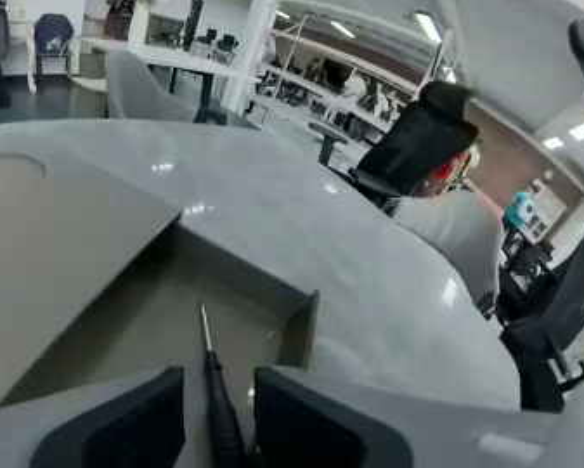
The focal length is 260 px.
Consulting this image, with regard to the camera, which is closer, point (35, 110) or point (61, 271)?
point (61, 271)

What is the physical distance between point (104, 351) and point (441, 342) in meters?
0.320

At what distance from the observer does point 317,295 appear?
0.174 meters

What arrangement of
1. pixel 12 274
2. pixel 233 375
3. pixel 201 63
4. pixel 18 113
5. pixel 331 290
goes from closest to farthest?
pixel 12 274 → pixel 233 375 → pixel 331 290 → pixel 201 63 → pixel 18 113

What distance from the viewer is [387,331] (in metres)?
0.245

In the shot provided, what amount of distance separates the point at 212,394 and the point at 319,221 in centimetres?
25.7

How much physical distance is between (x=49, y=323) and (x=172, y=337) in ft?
0.241

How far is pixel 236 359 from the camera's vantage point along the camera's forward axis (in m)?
0.148

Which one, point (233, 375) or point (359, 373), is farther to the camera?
point (359, 373)

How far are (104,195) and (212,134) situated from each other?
312mm

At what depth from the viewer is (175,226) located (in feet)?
0.560

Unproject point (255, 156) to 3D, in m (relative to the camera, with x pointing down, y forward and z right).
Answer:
(-0.127, 0.417, -0.056)

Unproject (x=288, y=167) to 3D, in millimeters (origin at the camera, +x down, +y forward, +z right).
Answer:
(-113, 442, -4)

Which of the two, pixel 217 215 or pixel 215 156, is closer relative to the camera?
pixel 217 215

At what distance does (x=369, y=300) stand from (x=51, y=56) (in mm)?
3589

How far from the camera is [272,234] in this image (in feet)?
0.902

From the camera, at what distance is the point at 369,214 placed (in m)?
0.443

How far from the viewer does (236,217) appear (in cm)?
26.9

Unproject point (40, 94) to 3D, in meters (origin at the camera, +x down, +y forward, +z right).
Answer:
(-1.532, 1.707, -2.484)

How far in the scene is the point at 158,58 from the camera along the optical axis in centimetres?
76.5

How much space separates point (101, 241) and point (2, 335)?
0.071 metres

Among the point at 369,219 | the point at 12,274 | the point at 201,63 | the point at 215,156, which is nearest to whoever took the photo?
the point at 12,274

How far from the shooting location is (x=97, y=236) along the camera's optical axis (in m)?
0.120
